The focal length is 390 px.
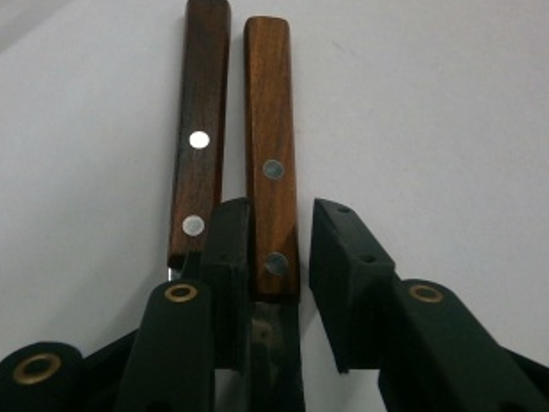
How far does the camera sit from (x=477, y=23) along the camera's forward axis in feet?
0.518

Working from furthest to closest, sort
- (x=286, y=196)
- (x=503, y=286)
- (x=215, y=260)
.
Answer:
(x=503, y=286)
(x=286, y=196)
(x=215, y=260)

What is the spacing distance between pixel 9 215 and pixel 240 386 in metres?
0.080

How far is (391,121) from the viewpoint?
13.4 cm

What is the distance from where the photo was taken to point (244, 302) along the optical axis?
7.4 centimetres

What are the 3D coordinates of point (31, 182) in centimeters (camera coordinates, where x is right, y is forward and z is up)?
(-7.2, 10.8, 0.7)

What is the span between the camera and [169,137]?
0.120 meters

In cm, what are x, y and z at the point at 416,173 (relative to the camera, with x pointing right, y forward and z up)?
(4.5, 12.7, 1.1)

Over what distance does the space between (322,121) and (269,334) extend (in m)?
0.075

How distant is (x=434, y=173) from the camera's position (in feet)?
0.421

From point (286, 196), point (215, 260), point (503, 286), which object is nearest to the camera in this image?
point (215, 260)

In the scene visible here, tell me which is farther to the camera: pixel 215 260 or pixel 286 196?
pixel 286 196

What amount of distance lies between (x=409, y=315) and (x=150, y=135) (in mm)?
92

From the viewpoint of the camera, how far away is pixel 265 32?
115 millimetres

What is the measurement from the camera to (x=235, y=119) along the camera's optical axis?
123 millimetres

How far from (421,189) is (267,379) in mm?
78

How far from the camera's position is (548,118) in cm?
14.4

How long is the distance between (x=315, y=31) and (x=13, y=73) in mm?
107

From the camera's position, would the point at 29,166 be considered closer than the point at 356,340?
No

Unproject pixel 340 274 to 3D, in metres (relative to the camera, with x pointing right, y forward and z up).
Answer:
(0.012, 0.075, -0.013)

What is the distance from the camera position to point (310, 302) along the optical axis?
93 millimetres

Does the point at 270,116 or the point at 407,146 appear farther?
the point at 407,146

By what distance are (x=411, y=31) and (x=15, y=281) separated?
0.159m
